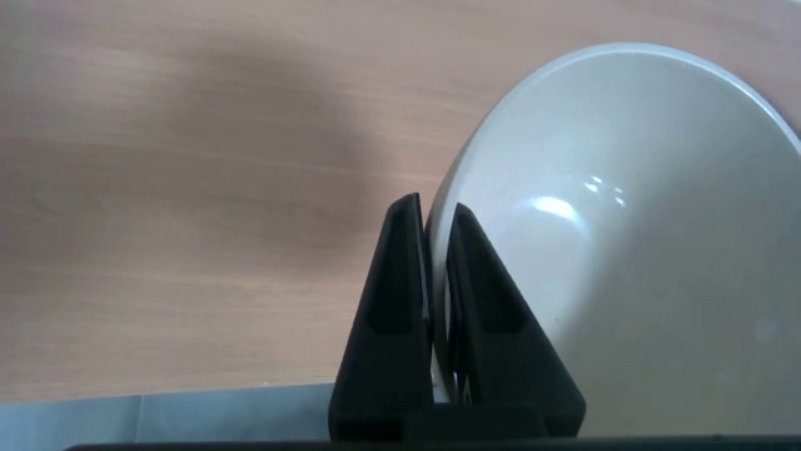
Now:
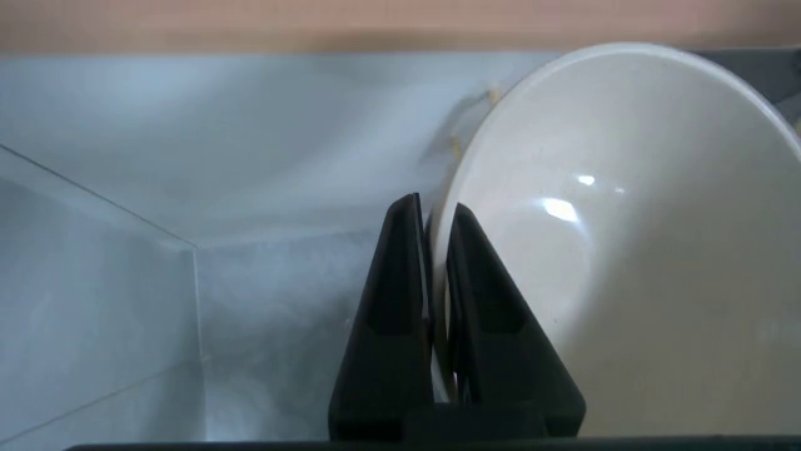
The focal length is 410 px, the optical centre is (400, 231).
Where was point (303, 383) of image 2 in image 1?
out of view
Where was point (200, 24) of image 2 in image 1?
[202, 333]
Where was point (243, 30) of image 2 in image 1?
[237, 337]
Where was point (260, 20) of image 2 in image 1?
[253, 327]
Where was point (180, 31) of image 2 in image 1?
[184, 341]
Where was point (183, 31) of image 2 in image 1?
[186, 341]
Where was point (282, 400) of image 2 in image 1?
out of view
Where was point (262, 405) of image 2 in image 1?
out of view
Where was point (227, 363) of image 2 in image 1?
out of view
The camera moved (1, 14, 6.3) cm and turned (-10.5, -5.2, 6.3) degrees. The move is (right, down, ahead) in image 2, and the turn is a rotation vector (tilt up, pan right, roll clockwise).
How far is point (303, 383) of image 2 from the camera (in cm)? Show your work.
In image 1: out of view, so can't triangulate
Depth by eye ~ 84.4 cm
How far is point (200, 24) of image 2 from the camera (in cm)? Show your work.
In image 1: (202, 333)
Lens distortion: small
With the camera's turn undone = (202, 333) rotated by (10.5, 5.2, -6.3) degrees = (259, 271)
Parallax in y = 271 - 24 = 247 px
Pixels from centre = 271 - 231 = 40 px
Depth = (focal length * move down - pixels from centre * move ahead) / parallax = (410 * 14 - 40 * 6.3) / 247 = (5740 - 252) / 247 = 5488 / 247 = 22.2 cm
